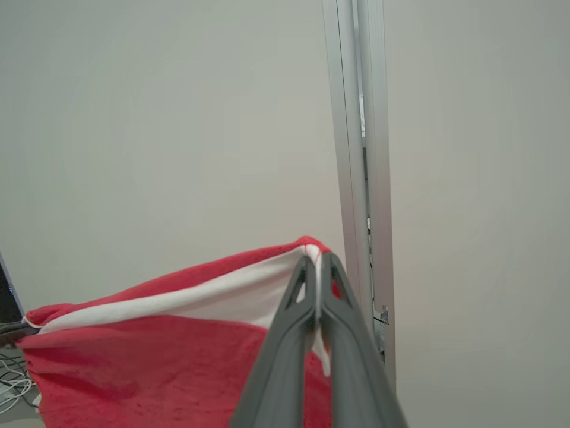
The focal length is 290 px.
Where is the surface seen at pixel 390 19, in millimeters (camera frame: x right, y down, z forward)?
(131, -242, 347)

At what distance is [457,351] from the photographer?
41.0 centimetres

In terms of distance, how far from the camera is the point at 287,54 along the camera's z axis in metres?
0.411

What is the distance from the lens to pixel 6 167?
0.736 meters

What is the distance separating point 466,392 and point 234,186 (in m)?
0.488

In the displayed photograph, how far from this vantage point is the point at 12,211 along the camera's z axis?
76.8 centimetres

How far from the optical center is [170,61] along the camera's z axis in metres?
0.489

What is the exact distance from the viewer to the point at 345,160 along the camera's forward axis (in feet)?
1.369

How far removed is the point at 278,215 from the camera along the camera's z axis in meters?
0.476

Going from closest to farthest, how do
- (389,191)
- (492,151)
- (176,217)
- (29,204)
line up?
1. (492,151)
2. (389,191)
3. (176,217)
4. (29,204)

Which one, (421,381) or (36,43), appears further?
(36,43)

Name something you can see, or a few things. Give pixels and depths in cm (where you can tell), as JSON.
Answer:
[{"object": "garment", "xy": [173, 356]}, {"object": "upright metal post", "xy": [356, 150], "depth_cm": 41.0}]

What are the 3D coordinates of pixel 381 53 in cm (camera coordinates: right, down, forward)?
(12.1, -20.2, 35.5)

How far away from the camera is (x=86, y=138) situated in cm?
60.3

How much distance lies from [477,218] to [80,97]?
71.8 centimetres

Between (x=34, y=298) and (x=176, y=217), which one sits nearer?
(x=176, y=217)

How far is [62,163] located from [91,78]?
0.653ft

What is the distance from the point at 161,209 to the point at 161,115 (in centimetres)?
16.9
